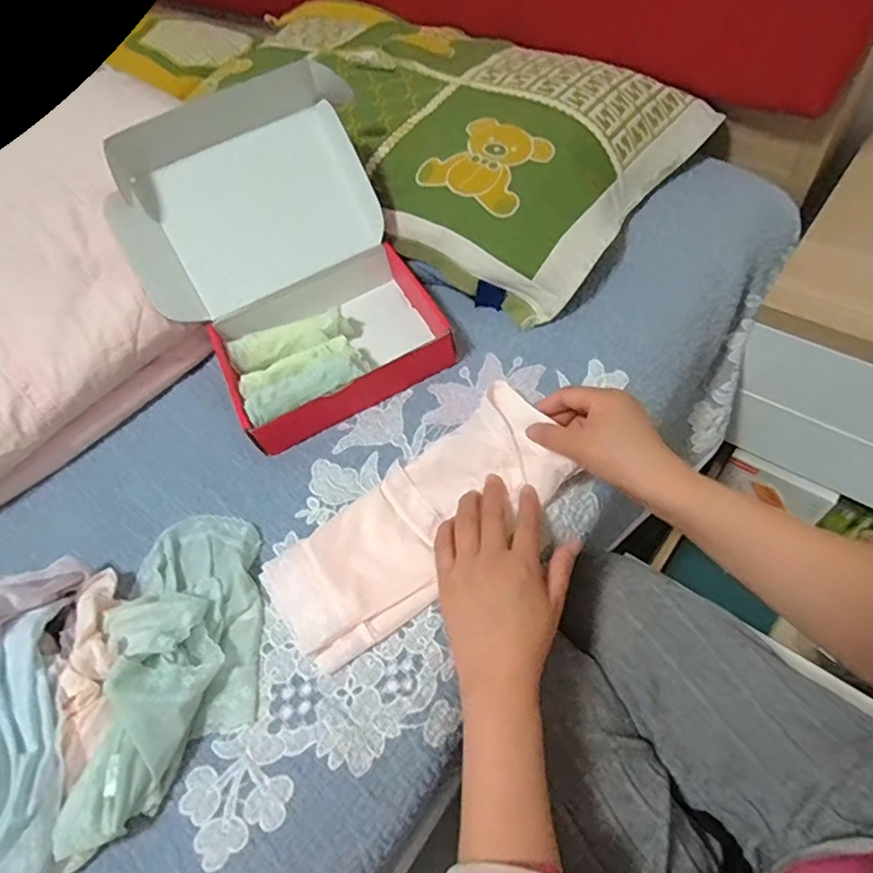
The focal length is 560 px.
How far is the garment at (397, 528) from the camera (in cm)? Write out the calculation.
Edge pixels: (286, 629), (550, 419)
True size ≈ 26.7 cm
Apparent size = √((550 − 286)² + (629 − 419)²) = 337 px
Depth = focal length × true size / apparent size = 560 × 26.7 / 337 = 44.4 cm
